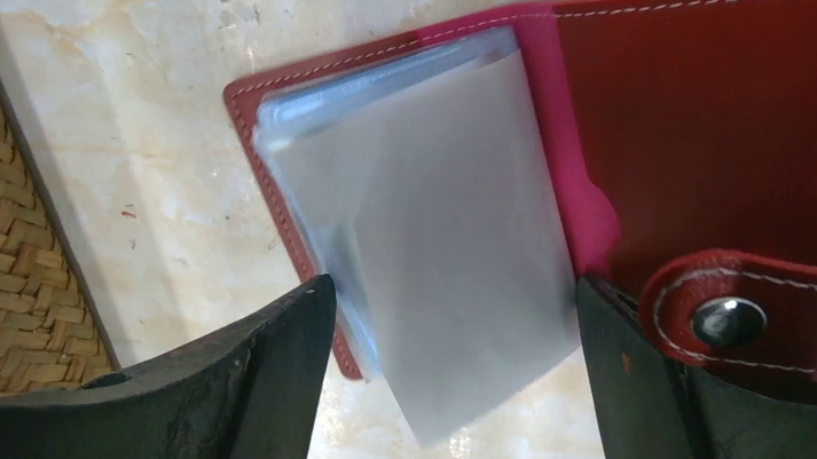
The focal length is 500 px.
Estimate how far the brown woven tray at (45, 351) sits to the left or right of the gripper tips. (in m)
Left 0.139 m

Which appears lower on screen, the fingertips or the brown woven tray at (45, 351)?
The brown woven tray at (45, 351)

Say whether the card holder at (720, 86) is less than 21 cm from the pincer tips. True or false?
True

